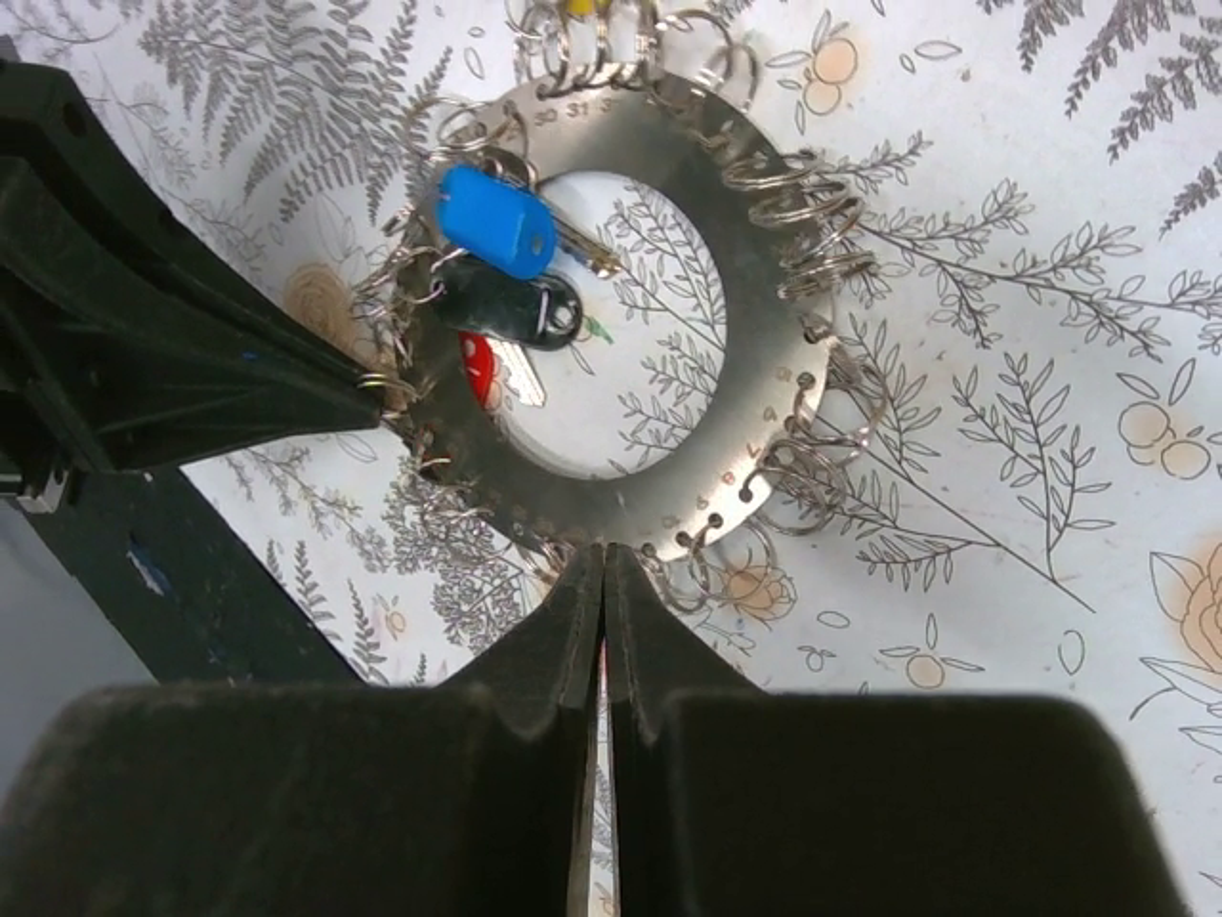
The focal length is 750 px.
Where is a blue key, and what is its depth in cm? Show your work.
Location: (489, 218)
Opposite edges: (441, 195), (554, 252)
Apparent size = √((554 - 441)² + (252 - 195)²) = 127 px
Real size ≈ 3.4 cm
Distance = focal length × real size / apparent size = 750 × 3.4 / 127 = 20.1 cm
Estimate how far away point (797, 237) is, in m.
0.183
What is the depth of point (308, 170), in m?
0.260
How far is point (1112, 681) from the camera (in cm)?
16.9
